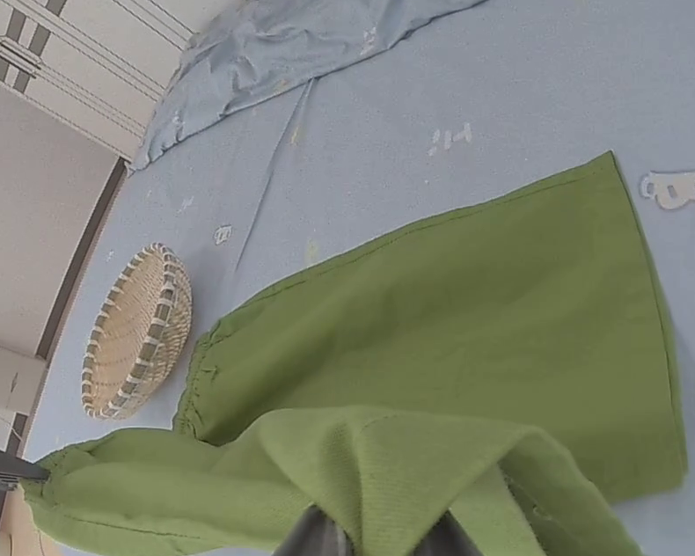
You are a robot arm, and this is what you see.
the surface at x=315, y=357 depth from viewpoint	417 millimeters
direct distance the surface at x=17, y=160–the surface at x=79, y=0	1932 millimeters
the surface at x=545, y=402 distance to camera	273 millimeters
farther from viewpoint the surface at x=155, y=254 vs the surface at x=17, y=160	the surface at x=17, y=160
